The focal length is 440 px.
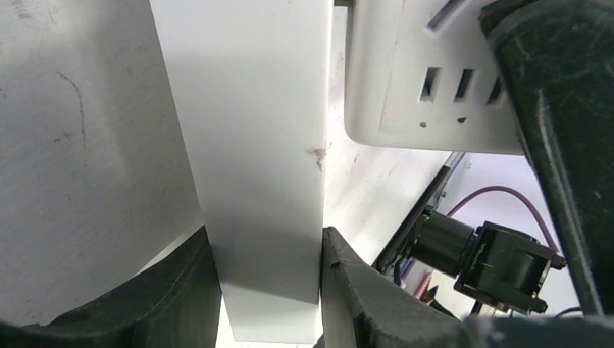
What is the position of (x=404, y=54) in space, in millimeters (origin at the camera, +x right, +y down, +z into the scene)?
(17, -21, 80)

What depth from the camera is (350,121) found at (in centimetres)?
9.3

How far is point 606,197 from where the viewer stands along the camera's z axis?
8.2cm

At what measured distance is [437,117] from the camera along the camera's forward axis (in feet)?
0.291

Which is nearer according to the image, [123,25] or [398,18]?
[398,18]

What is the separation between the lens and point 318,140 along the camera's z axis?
3.70 inches

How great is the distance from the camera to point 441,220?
505 millimetres

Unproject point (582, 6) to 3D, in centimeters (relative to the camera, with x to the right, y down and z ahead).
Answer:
(3.7, -2.2, 6.1)

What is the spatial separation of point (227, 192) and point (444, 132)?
5.1 centimetres

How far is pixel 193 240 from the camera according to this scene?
12.3cm

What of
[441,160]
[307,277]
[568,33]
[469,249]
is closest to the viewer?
[568,33]

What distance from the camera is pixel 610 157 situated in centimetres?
7.6

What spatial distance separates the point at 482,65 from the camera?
3.15 inches

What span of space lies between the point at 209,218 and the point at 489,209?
2.429ft

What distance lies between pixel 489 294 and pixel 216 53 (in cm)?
44.0

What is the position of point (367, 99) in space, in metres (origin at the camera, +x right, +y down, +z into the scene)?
(0.012, -0.014, 0.087)

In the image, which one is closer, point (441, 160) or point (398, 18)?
point (398, 18)

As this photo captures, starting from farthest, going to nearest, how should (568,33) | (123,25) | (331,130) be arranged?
(331,130)
(123,25)
(568,33)

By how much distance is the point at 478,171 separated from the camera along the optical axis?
775 mm

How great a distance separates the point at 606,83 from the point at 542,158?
1.6 centimetres

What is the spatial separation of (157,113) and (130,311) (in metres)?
0.063
